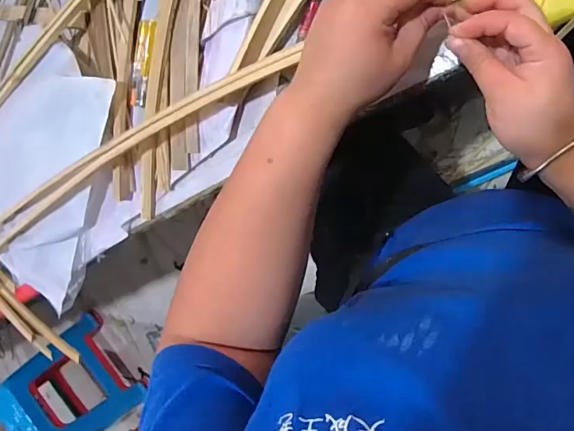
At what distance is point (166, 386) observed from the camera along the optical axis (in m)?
0.301

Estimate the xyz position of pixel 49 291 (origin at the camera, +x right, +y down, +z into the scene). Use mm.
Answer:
(-316, 102, 567)

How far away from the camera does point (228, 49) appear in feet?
1.348

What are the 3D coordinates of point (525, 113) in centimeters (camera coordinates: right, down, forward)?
(15.0, -6.4, 27.4)

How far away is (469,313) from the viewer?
244 mm

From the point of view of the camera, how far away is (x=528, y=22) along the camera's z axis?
0.863 feet

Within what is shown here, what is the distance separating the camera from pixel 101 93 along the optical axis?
0.460 meters

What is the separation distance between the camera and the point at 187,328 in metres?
0.337

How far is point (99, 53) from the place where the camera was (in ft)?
1.605

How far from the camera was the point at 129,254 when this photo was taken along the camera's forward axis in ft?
4.890

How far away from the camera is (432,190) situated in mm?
605

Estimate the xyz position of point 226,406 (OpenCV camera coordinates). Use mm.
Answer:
(-44, 117, 282)
